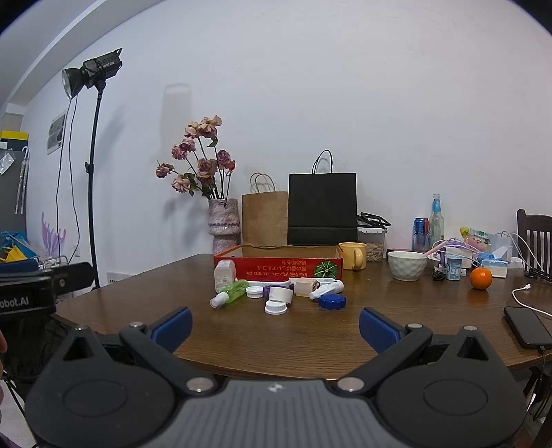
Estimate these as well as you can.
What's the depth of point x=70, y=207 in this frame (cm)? 145.2 cm
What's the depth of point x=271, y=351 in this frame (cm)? 33.1 cm
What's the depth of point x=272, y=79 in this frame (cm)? 99.8 cm
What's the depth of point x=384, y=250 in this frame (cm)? 99.3 cm
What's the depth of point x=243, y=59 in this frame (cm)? 101.1 cm
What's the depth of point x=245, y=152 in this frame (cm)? 107.9 cm
